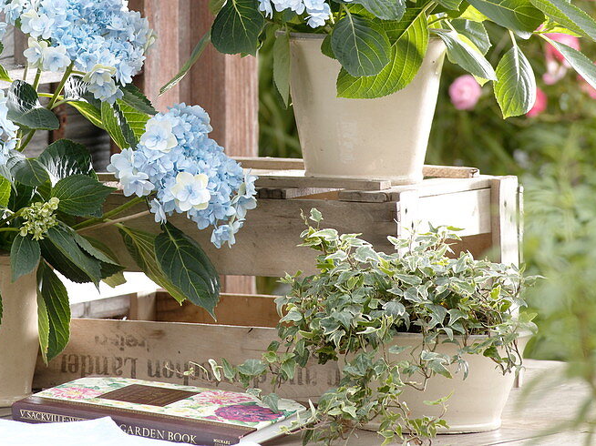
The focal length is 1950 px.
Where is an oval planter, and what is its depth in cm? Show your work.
Position in the image: (461, 390)
Edge pixels: (385, 358), (503, 404)
Size in pixels = √((503 - 385)² + (404 - 358)²) = 127 px
Actual size ≈ 13.0 cm
Depth = focal length × actual size / size in pixels = 1950 × 13.0 / 127 = 199.6 cm
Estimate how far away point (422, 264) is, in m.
1.968
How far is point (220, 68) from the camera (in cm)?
269.1
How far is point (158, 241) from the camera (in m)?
2.075
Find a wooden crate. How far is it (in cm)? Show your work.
Position in the image: (279, 255)
Edge pixels: (38, 379), (516, 178)
Size in pixels = √((516 - 38)² + (379 - 178)²) = 519 px
Actual size ≈ 57.3 cm
Depth = focal length × actual size / size in pixels = 1950 × 57.3 / 519 = 215.3 cm
